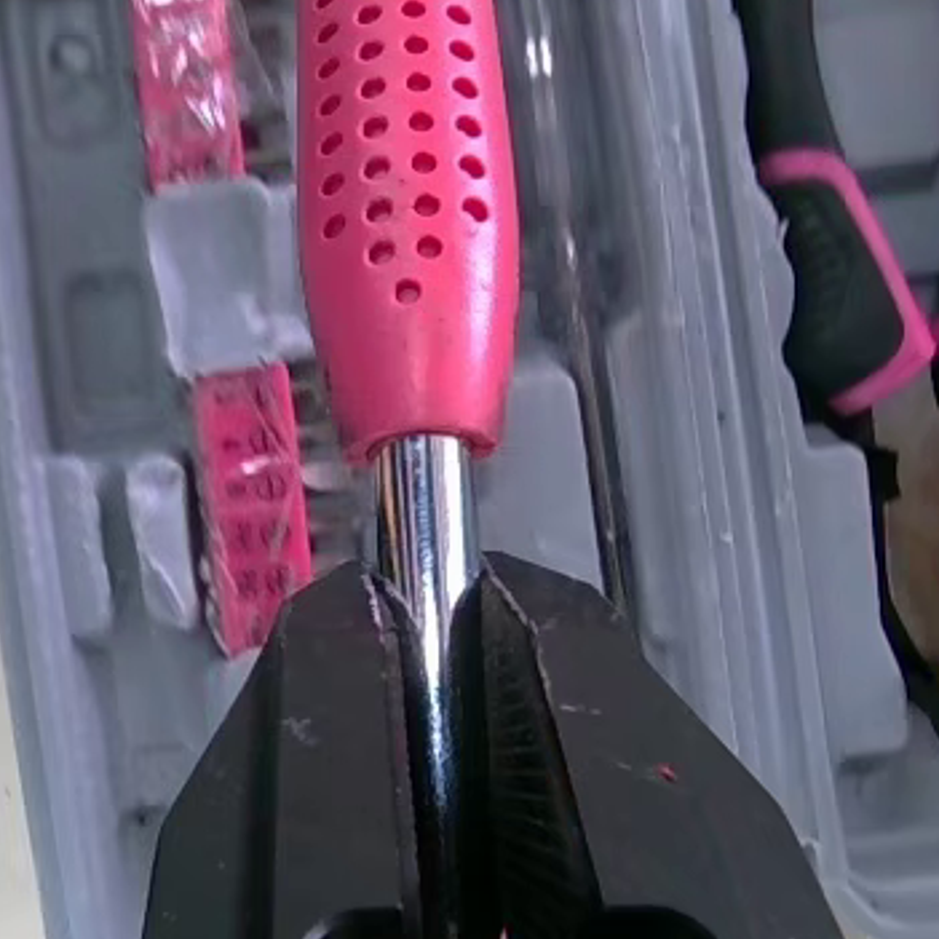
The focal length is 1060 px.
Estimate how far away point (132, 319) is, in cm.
17.9
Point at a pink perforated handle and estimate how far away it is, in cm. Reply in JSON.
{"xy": [405, 196], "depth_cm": 9.9}
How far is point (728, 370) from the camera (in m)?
0.171
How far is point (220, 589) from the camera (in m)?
0.172
